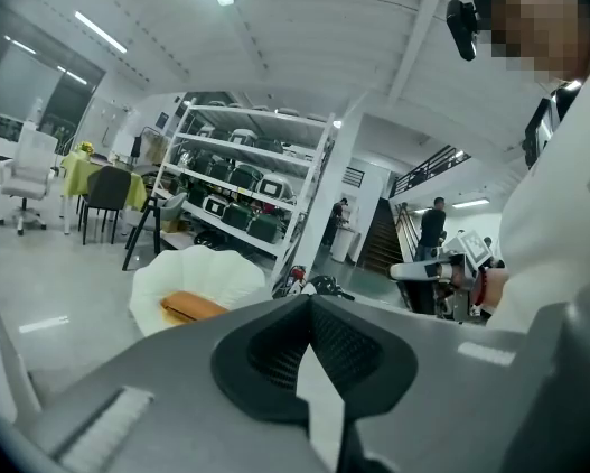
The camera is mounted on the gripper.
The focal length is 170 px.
The surface at (236, 252) or the pillow at (192, 306), which one's closer? pillow at (192, 306)
Please report the distance between the lens and the surface at (319, 154). Answer in m. Digits only. 1.4
the depth at the surface at (336, 168)? Answer in m. Digits only. 1.8
